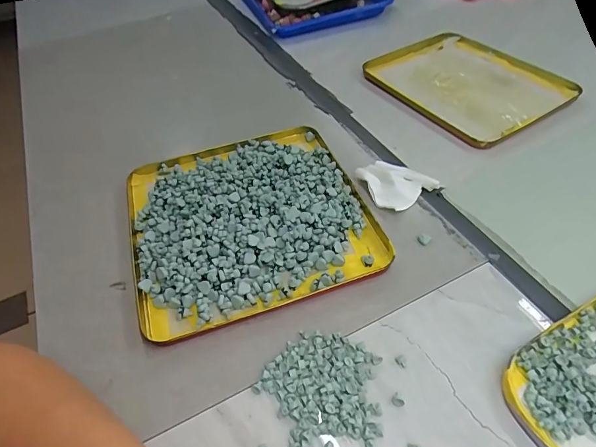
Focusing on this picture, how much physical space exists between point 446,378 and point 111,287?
312 millimetres

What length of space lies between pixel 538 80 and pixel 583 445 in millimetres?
487

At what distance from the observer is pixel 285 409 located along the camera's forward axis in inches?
11.83

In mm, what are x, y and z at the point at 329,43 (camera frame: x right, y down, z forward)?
(59, -334, 737)

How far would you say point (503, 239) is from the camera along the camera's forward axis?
1.294ft

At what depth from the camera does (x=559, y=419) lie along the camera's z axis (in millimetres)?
280

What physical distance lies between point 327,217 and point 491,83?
0.361 m

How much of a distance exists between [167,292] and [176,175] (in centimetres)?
15.8

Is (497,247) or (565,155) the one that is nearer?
(497,247)

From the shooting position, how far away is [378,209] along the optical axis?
1.402ft

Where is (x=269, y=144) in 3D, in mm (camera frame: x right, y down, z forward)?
(-35, -99, 498)

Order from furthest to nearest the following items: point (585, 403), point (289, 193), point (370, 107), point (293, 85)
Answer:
point (293, 85) > point (370, 107) > point (289, 193) > point (585, 403)

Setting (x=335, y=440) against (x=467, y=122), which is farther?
(x=467, y=122)

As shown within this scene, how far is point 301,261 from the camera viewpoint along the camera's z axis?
0.381 m

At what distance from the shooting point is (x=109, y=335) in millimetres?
356

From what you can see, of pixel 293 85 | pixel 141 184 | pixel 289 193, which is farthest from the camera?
pixel 293 85

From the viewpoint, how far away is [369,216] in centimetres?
42.3

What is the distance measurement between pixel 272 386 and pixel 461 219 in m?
0.256

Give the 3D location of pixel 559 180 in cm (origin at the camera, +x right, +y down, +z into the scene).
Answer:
(32.8, -5.3, 50.2)

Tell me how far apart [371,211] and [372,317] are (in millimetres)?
119

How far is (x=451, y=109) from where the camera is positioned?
0.553 m

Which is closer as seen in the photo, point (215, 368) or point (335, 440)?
point (335, 440)

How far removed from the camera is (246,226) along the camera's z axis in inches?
15.50
